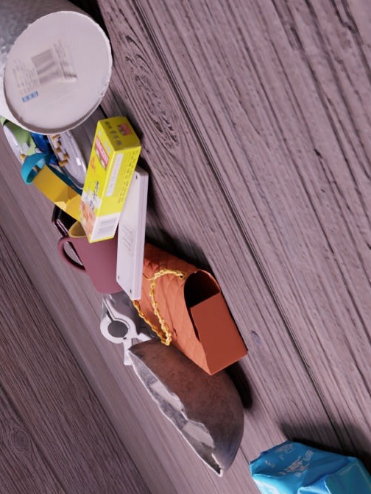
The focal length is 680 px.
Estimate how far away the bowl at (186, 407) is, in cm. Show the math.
Edge pixels: (129, 347), (230, 467)
Actual span across the view ≈ 18.2 cm
Span in the image = sqrt((230 - 129)^2 + (467 - 347)^2) = 157 px
Distance from the camera = focal length * actual span / span in the image = 680 * 18.2 / 157 = 78.8 cm
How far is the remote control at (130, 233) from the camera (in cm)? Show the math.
Edge pixels: (137, 167), (130, 299)
Actual span across the view ≈ 13.4 cm
Span in the image = sqrt((137 - 130)^2 + (299 - 167)^2) = 132 px
Distance from the camera = focal length * actual span / span in the image = 680 * 13.4 / 132 = 69.0 cm
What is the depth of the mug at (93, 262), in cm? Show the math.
Edge pixels: (64, 235), (123, 290)
Actual span across the view ≈ 9.9 cm
Span in the image = sqrt((123 - 64)^2 + (290 - 235)^2) = 81 px
Distance from the camera = focal length * actual span / span in the image = 680 * 9.9 / 81 = 83.1 cm
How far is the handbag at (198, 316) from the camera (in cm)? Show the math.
Edge pixels: (145, 243), (242, 358)
Actual span across the view ≈ 16.1 cm
Span in the image = sqrt((242 - 145)^2 + (358 - 243)^2) = 150 px
Distance from the camera = focal length * actual span / span in the image = 680 * 16.1 / 150 = 73.0 cm
